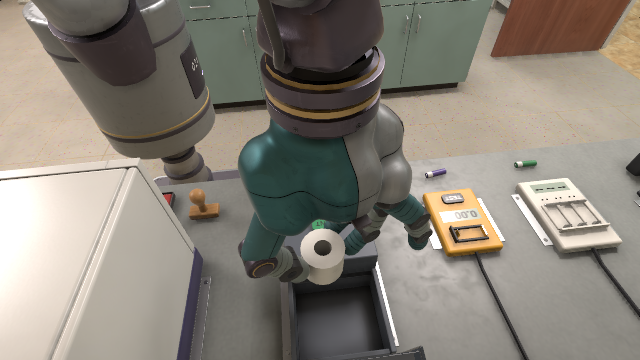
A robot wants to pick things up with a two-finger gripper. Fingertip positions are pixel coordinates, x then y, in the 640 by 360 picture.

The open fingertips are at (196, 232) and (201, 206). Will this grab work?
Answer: No

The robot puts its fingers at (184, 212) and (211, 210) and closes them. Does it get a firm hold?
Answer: No

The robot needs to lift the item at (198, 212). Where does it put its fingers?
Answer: [[182, 205], [217, 199]]

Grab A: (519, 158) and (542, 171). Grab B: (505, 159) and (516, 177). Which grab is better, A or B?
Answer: A

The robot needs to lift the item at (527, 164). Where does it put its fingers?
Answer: [[509, 166], [543, 165]]

